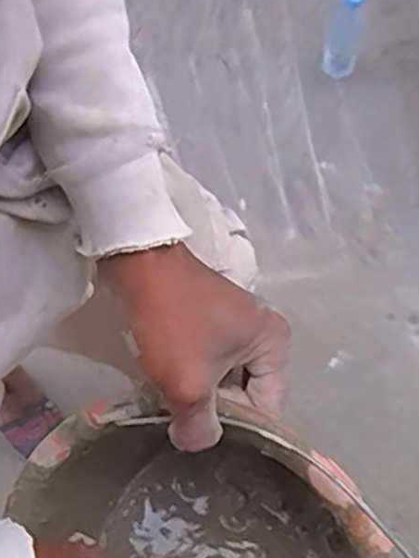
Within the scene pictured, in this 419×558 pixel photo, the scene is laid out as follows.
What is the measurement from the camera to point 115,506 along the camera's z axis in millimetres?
554

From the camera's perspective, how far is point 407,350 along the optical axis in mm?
1540

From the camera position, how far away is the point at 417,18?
1739 millimetres

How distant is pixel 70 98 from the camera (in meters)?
0.388

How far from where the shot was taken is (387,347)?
1.535m

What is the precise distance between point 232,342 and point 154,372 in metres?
0.047

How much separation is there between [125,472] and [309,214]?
1.083m

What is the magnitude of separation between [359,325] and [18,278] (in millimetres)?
1160

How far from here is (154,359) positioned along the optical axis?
0.387 m

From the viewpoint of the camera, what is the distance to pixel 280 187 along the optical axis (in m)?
1.578

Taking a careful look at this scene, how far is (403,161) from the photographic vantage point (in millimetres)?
1657

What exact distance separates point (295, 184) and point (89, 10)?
1.220 meters

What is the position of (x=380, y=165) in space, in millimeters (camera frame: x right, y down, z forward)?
(354, -234, 1652)

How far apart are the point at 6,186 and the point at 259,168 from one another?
3.942 ft

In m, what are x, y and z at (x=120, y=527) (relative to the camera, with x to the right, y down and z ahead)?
(-0.068, 0.191, 0.550)

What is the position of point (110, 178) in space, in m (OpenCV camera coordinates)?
(-0.052, -0.052, 0.386)

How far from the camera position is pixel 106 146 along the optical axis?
387 millimetres
